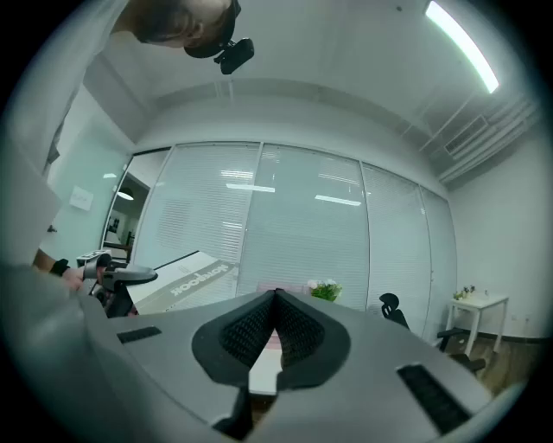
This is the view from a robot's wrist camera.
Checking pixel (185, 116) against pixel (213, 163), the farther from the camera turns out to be pixel (185, 116).
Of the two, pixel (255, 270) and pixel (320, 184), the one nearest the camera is pixel (255, 270).
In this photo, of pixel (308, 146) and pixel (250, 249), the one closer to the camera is pixel (250, 249).
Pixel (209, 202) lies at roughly 104 cm from the camera.
